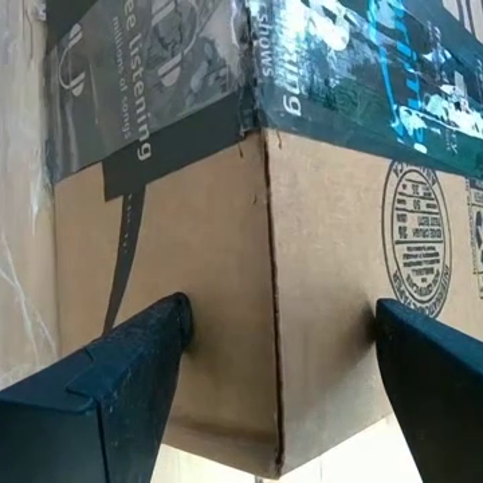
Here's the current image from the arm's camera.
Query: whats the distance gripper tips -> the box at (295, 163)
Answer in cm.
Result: 4.0 centimetres
